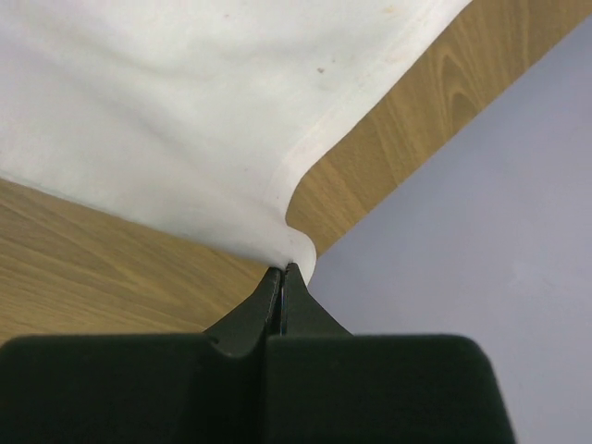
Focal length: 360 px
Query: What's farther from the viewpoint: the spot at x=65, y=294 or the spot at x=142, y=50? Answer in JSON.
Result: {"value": "spot at x=65, y=294"}
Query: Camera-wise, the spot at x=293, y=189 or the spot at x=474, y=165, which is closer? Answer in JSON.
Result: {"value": "spot at x=293, y=189"}
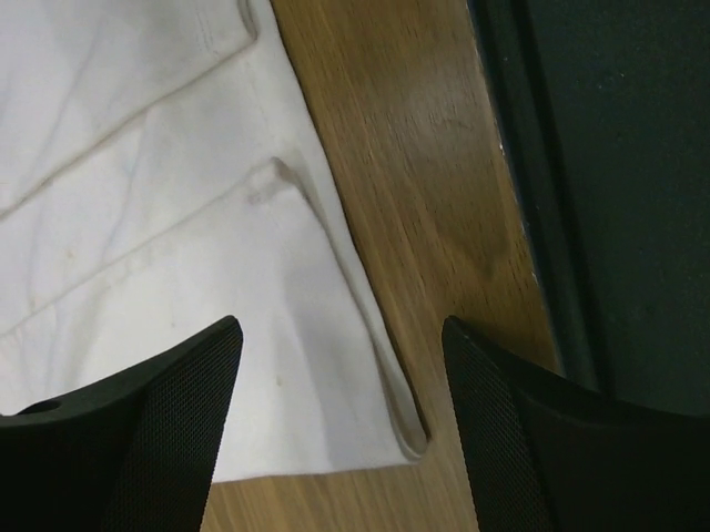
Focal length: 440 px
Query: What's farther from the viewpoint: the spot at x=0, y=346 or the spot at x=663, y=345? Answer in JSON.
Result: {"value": "spot at x=0, y=346"}
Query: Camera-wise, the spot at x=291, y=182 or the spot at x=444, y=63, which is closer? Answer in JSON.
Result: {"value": "spot at x=444, y=63"}
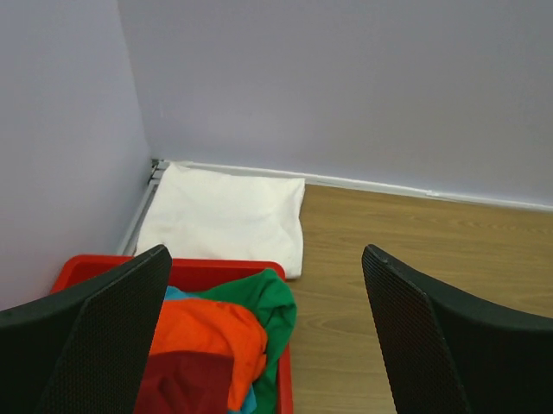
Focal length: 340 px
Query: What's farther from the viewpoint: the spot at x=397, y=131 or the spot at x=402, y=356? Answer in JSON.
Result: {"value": "spot at x=397, y=131"}
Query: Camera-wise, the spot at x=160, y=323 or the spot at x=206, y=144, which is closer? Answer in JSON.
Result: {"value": "spot at x=160, y=323"}
